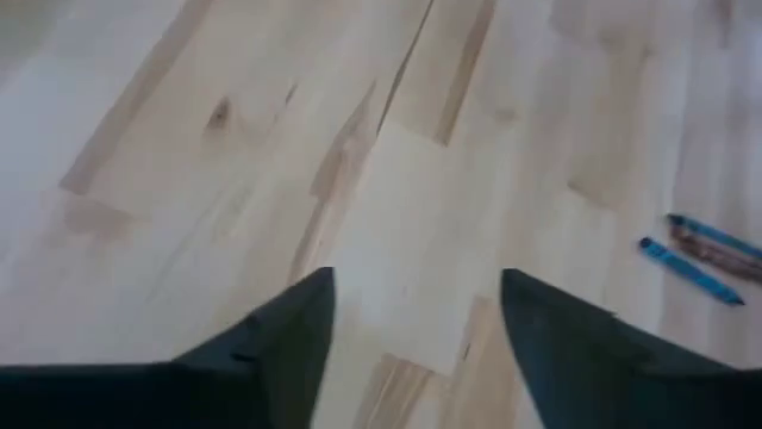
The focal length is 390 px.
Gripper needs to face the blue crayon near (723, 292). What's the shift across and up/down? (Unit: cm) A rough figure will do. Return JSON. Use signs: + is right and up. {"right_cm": 24, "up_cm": -9}
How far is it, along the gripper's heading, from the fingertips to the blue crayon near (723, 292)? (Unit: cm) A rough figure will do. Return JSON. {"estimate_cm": 15}
